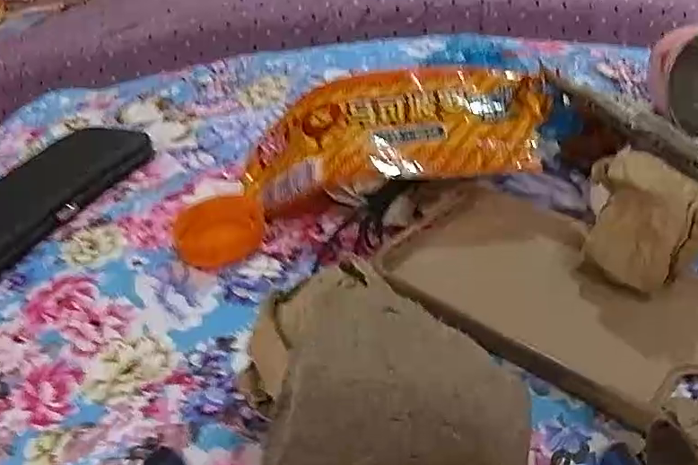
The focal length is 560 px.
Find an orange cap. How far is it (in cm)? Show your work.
Location: (219, 232)
Opposite edges: (174, 249), (264, 213)
Span in pixels = √((264 - 174)² + (249 - 213)²) = 97 px
Real span ≈ 4.1 cm
Distance = focal length × real span / span in pixels = 560 × 4.1 / 97 = 23.7 cm
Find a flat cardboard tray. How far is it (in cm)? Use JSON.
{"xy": [569, 309], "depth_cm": 18.7}
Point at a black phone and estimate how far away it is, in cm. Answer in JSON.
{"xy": [30, 210], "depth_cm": 24.3}
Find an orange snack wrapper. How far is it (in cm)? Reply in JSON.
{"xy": [407, 138], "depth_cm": 22.4}
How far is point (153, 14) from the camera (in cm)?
91.2
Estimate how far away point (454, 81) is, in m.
0.235
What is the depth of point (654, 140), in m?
0.203
